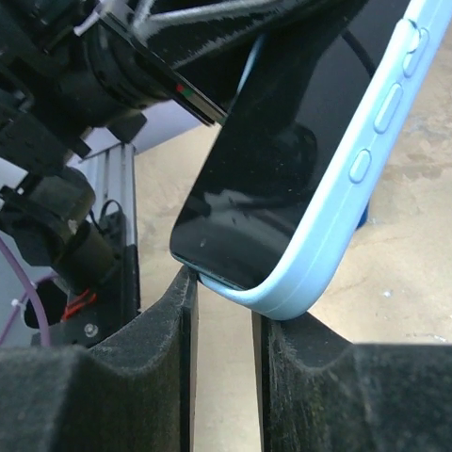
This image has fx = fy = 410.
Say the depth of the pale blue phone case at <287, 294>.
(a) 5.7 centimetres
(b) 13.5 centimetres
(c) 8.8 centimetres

c

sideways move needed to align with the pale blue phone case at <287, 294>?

Right by 1.3 centimetres

